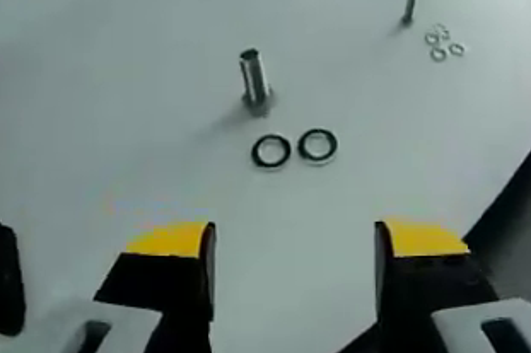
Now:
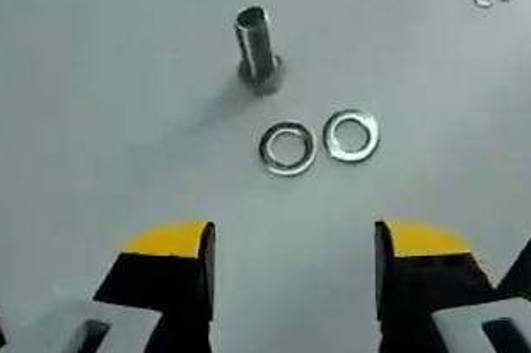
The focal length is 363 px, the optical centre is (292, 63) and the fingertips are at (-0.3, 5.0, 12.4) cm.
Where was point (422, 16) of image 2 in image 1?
[386, 65]
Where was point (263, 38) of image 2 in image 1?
[258, 72]
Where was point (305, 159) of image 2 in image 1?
[284, 160]
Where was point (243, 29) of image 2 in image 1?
[246, 64]
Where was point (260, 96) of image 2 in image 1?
[256, 116]
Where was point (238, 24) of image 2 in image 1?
[242, 60]
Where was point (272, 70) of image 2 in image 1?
[265, 97]
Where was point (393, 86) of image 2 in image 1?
[356, 114]
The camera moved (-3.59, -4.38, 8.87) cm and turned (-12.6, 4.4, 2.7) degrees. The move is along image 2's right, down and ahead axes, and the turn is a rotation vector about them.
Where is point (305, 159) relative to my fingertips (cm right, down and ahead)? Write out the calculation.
In image 1: (284, 160)
Lens distortion: small
With the camera's turn undone = (284, 160) rotated by (12.6, -4.4, -2.7) degrees = (259, 79)
Parallax in y = 79 - 159 = -80 px
Pixels from centre = 79 - 63 = 16 px
Depth = (focal length * move down - pixels from centre * move ahead) / parallax = (363 * (-4.38) - 16 * 8.87) / (-80) = (-1589.94 - 141.92) / (-80) = -1731.86 / (-80) = 21.6 cm
Right of the camera: about 0.8 cm
Down from the camera: about 5.9 cm
Offset = (right, down, depth) - fingertips = (0.8, 5.9, 21.6) - (-0.3, 5.0, 12.4) = (1.1, 0.9, 9.2) cm
Between the fingers? no
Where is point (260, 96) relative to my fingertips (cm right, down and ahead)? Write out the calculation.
In image 1: (256, 116)
Lens distortion: small
With the camera's turn undone = (256, 116) rotated by (12.6, -4.4, -2.7) degrees = (229, 38)
Parallax in y = 38 - 96 = -58 px
Pixels from centre = 38 - 63 = -25 px
Depth = (focal length * move down - pixels from centre * move ahead) / parallax = (363 * (-4.38) - (-25) * 8.87) / (-58) = (-1589.94 - (-221.75)) / (-58) = -1368.19 / (-58) = 23.6 cm
Right of the camera = (x - centre x) * depth / focal length = (260 - 292) * 23.6 / 363 = -2.1 cm
Down from the camera = (y - centre y) * depth / focal length = (96 - 63) * 23.6 / 363 = 2.1 cm
Offset = (right, down, depth) - fingertips = (-2.1, 2.1, 23.6) - (-0.3, 5.0, 12.4) = (-1.8, -2.9, 11.2) cm
Between the fingers? no
